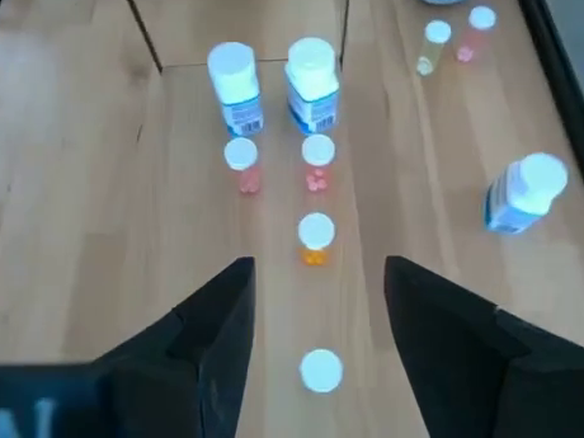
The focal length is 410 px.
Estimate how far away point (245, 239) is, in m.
0.373
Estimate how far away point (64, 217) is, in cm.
43.7
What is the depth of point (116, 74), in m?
0.519
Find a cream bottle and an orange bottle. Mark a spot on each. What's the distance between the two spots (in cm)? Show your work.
Cream bottle: at (321, 371), depth ≈ 26.8 cm
Orange bottle: at (315, 239), depth ≈ 30.4 cm
Offset across the image ≈ 8.4 cm
Depth offset = 30.4 − 26.8 = 3.6 cm
Distance = √(offset across the image² + depth offset²) = √(8.4² + 3.6²) = 9.1 cm
